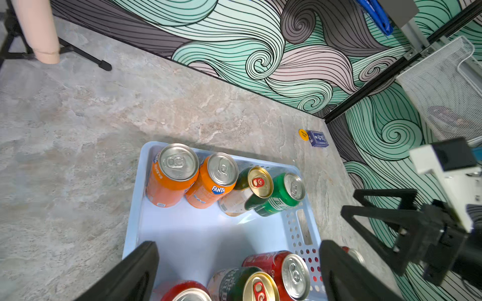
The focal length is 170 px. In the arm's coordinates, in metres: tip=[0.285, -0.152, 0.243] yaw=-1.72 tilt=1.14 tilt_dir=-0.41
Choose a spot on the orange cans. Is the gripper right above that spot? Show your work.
Orange cans: pixel (171, 179)
Going straight down, the gripper lands at: (166, 267)
Error right in the picture ≈ -0.031 m, after correcting for the viewing angle (in raw pixels, the point is right of the landing spot)
Error up in the picture ≈ 0.085 m
Picture right, in the arm's axes = (cos(yaw), sin(yaw)) = (cos(-1.72), sin(-1.72)) = (-0.149, -0.989)
Picture up, in the arm's axes = (-sin(yaw), cos(yaw)) = (0.989, -0.149)
Move = error right × picture right + error up × picture up = -0.031 × (-0.149, -0.989) + 0.085 × (0.989, -0.149) = (0.089, 0.018) m
New position = tip + move = (0.285, -0.152) + (0.089, 0.018) = (0.374, -0.134) m
Length of the move = √(0.089² + 0.018²) = 0.091 m
Lined up (within 0.02 m)? 0.091 ≥ 0.02, so no
